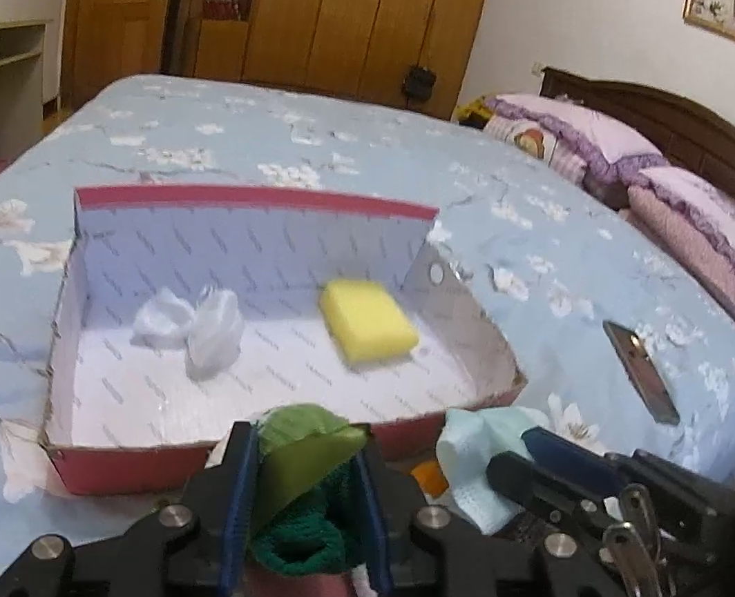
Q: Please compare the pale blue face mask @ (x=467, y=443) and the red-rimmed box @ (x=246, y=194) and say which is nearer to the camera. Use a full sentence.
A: Of the red-rimmed box @ (x=246, y=194) and the pale blue face mask @ (x=467, y=443), the one nearer the lens is the pale blue face mask.
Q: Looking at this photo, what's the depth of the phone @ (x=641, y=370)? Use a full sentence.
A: The depth of the phone @ (x=641, y=370) is 0.453m.
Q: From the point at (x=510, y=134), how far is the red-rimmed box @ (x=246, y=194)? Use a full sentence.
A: The point at (x=510, y=134) and the red-rimmed box @ (x=246, y=194) are 1.554m apart.
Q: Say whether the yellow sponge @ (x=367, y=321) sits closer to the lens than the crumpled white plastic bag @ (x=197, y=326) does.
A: No
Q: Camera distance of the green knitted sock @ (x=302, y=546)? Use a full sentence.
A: In camera coordinates, the green knitted sock @ (x=302, y=546) has a depth of 0.096m.
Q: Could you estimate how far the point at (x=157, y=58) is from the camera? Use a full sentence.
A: The point at (x=157, y=58) lies at roughly 2.444m from the camera.
